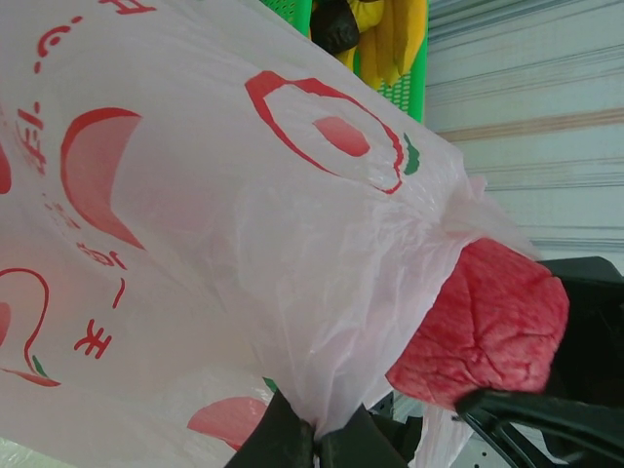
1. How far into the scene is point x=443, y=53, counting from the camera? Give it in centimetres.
About 82.3 centimetres.
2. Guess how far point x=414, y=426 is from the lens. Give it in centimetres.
About 55.4 centimetres.
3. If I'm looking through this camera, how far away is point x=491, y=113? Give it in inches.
About 30.3 inches.
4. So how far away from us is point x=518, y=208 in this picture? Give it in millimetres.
About 746 millimetres.
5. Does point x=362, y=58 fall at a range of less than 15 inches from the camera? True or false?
False.
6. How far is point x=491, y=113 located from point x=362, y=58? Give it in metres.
About 0.380 metres.
